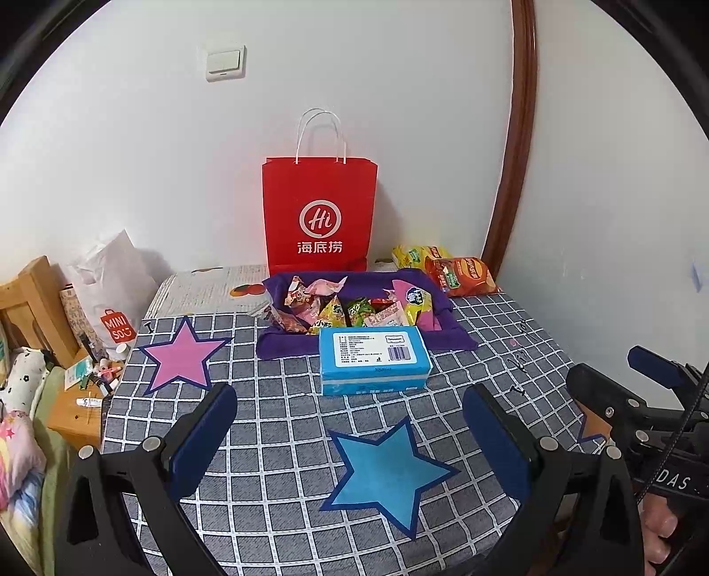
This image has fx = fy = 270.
Between the point at (418, 453) and the point at (234, 136), the one lying at greater depth is the point at (234, 136).
Of the point at (246, 339) and the point at (413, 384), the camera is closer to the point at (413, 384).
A string stretched from the point at (287, 188) to the point at (384, 286) would measure 29 cm.
The point at (246, 339) and the point at (418, 453) are 33 cm apart.
The z-distance from the camera to the point at (559, 433) is 31 cm.
Measured from the camera, the point at (384, 286) is 60 cm away.
